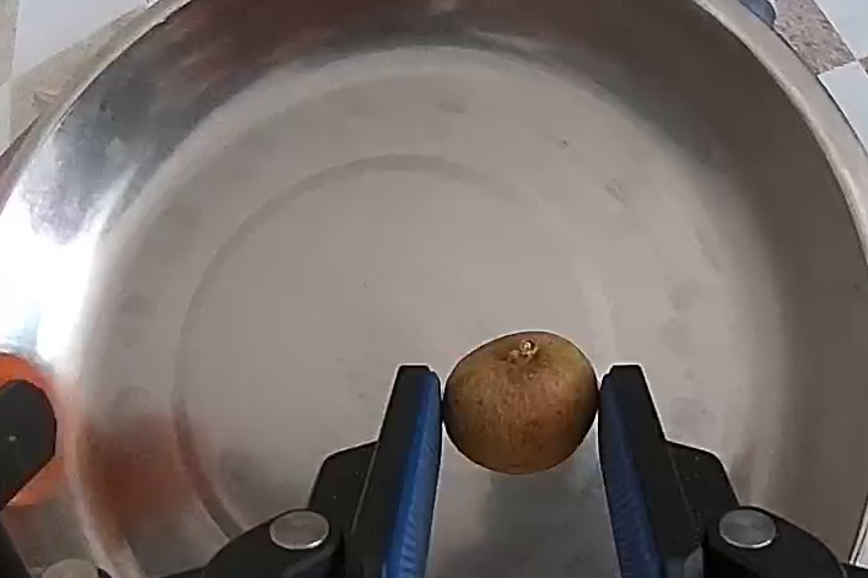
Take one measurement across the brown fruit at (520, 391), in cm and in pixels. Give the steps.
Physical span ≈ 2.3 cm
Edges: (520, 334), (520, 474)
Span in the image = 474 - 334 = 140 px
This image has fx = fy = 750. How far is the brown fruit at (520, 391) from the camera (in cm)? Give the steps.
Distance from the camera = focal length * physical span / span in the image = 750 * 2.3 / 140 = 12.3 cm
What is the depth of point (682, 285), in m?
0.17
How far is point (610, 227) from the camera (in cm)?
18.2
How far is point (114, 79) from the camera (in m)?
0.19
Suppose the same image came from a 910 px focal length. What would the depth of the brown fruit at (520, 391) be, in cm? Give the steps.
Distance from the camera = focal length * physical span / span in the image = 910 * 2.3 / 140 = 14.9 cm
